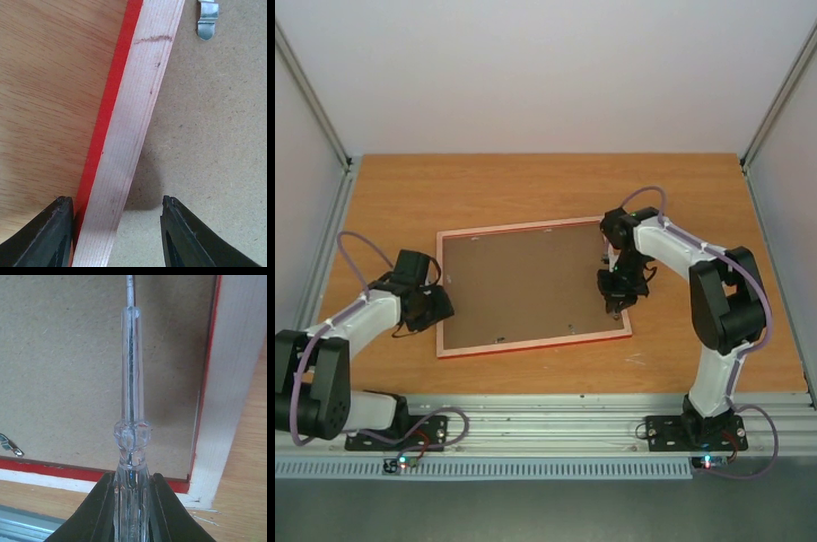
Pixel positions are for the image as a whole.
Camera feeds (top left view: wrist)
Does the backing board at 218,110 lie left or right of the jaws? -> To center on the backing board at 218,110, the arm must translate right.
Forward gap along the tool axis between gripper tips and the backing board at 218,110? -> The along-axis distance from the fingertips to the backing board at 218,110 works out to 38 millimetres.
